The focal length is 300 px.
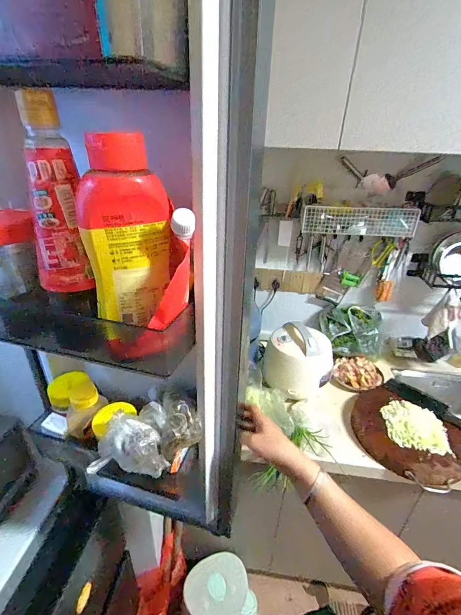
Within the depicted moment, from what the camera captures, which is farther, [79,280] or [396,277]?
[396,277]

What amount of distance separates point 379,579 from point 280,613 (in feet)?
3.901

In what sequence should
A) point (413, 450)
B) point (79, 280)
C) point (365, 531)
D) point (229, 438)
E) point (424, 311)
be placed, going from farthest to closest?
point (424, 311) → point (413, 450) → point (229, 438) → point (365, 531) → point (79, 280)

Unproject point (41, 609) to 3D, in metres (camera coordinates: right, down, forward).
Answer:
(-0.389, 0.621, 0.622)

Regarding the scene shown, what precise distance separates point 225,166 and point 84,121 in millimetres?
147

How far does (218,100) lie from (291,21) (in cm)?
83.4

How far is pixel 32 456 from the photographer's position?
68.3cm

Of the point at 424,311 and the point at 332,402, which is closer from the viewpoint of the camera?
the point at 332,402

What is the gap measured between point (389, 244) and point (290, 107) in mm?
562

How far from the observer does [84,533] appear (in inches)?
28.90

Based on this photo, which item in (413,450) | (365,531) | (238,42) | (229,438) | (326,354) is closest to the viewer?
(238,42)

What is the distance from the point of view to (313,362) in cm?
99.5

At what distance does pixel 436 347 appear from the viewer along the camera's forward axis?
3.783 ft

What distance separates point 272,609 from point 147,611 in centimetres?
51.5

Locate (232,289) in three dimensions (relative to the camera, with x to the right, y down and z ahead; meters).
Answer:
(0.002, -0.023, 0.387)

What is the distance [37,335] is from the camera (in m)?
0.382

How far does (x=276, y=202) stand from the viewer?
1094 mm

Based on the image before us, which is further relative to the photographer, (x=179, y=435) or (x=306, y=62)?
(x=306, y=62)

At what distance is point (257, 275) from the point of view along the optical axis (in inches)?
49.49

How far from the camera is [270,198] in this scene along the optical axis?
1.098 metres

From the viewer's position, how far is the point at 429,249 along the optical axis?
1070mm

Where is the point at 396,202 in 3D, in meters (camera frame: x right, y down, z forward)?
(0.590, -0.373, 1.077)

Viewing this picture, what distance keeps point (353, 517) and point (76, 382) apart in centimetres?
46.6
